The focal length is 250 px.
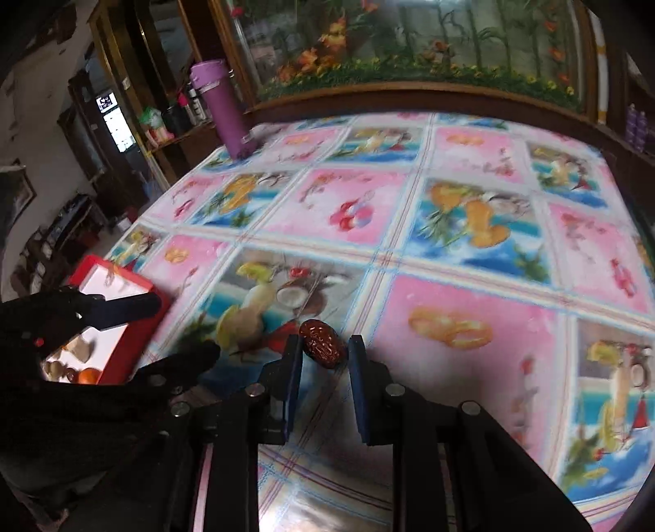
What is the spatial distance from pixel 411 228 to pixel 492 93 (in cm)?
101.9

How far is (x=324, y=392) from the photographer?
0.131 meters

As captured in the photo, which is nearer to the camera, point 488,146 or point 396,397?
point 396,397

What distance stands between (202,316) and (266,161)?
0.969 ft

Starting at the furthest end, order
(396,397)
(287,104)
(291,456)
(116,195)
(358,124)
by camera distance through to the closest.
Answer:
(116,195) > (287,104) > (358,124) > (291,456) > (396,397)

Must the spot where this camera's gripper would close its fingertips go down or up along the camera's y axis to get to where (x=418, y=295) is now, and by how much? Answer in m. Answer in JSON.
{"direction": "up", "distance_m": 0.024}

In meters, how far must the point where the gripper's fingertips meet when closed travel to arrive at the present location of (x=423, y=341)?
0.057

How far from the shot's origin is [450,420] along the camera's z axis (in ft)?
0.206

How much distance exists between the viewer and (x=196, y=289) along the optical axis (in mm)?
213

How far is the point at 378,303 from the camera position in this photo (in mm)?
160

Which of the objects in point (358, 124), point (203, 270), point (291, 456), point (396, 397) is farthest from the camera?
point (358, 124)

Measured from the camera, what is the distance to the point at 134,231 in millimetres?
340

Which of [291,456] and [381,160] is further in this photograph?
[381,160]

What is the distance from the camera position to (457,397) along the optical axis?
110 millimetres

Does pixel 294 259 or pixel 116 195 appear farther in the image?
pixel 116 195

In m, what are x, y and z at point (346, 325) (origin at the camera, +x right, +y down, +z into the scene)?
(0.014, 0.031, 0.156)

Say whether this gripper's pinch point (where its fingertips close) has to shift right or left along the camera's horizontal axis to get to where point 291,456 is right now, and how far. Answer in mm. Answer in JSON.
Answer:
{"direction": "left", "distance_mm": 19}

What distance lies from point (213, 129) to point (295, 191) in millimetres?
1287

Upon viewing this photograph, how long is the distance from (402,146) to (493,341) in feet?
0.944

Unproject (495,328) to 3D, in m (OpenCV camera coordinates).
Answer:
(0.105, 0.032, 0.127)

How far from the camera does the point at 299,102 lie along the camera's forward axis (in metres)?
1.028

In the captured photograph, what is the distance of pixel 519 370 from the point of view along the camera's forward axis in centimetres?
10.6

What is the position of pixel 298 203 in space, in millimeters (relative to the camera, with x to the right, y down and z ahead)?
(-27, -79, 263)

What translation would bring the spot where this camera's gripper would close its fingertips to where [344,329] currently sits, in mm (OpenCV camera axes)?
(11, -4, 25)

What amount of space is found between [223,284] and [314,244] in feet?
0.285

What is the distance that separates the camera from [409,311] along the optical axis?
15.1cm

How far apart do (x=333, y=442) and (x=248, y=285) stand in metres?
0.136
